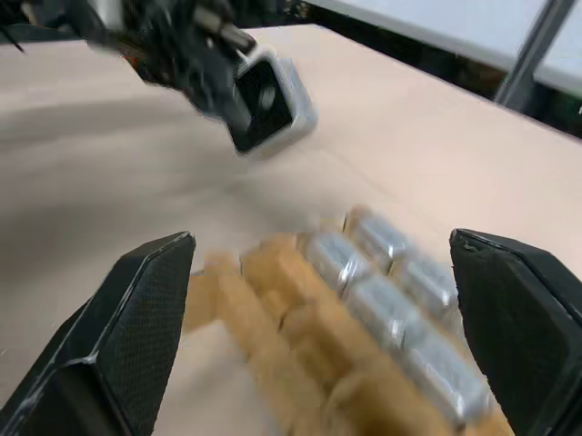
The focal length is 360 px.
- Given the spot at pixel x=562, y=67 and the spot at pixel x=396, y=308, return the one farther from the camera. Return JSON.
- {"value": "spot at pixel x=562, y=67"}
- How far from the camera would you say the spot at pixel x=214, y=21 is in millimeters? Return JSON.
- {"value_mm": 201}
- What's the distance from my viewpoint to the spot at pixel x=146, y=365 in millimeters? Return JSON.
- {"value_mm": 70}
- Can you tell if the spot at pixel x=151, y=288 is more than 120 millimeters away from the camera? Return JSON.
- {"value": false}
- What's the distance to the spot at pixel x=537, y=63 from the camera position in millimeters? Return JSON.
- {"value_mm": 770}
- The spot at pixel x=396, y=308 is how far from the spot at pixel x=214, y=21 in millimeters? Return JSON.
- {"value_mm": 193}
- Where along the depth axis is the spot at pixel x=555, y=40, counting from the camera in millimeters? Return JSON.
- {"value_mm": 741}
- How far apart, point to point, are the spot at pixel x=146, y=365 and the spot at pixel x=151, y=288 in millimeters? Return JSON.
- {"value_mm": 15}
